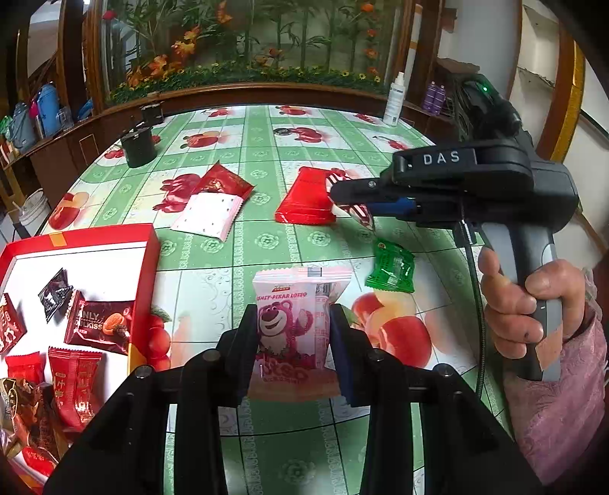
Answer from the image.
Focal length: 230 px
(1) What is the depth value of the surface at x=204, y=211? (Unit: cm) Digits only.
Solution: 21.8
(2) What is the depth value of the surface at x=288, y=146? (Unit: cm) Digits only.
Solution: 38.1
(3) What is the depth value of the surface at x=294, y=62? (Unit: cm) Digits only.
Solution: 99.6
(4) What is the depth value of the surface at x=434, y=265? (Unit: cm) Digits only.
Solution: 21.9
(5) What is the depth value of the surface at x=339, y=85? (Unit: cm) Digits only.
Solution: 110.8
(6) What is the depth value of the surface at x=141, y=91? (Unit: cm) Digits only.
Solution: 86.3
